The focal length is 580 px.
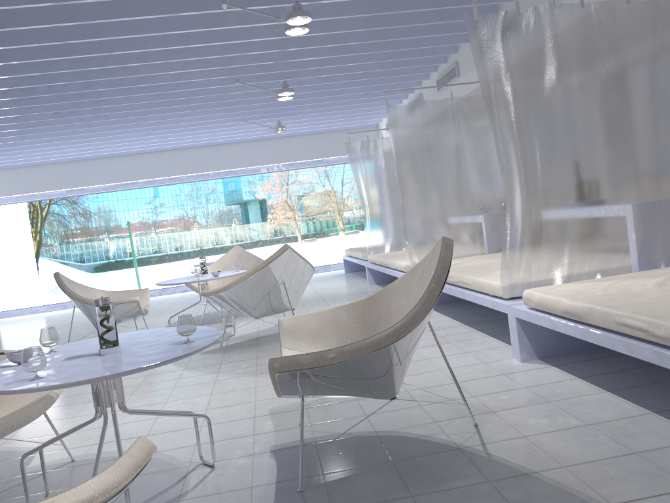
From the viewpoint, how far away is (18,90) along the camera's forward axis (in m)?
5.58

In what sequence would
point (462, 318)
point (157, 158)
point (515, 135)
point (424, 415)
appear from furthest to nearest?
point (157, 158), point (462, 318), point (515, 135), point (424, 415)

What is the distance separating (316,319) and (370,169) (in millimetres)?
5075

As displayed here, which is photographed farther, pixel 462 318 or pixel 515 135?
pixel 462 318

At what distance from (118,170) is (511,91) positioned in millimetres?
8151

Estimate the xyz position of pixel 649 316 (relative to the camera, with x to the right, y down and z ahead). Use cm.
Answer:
(110, 23, 203)

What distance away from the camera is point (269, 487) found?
199 centimetres

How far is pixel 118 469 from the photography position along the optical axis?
109 cm

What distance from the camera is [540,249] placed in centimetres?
316

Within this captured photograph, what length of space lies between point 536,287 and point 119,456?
6.97 ft

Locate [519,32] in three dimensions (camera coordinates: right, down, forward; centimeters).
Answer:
(98, -117, 310)

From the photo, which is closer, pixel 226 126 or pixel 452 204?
pixel 452 204

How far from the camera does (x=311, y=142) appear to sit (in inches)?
400

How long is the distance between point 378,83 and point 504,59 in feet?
13.7

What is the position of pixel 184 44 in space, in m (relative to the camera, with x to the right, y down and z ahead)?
(-1.23, -1.69, 4.75)

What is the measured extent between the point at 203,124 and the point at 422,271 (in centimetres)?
653

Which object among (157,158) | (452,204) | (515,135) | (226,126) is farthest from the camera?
(157,158)

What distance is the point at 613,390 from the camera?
249cm

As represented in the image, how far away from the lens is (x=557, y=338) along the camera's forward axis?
3.11 m

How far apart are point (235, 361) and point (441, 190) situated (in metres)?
2.49

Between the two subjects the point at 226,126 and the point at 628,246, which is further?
the point at 226,126

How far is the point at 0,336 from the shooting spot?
24.0ft

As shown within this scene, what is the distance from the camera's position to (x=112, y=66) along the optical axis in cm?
502
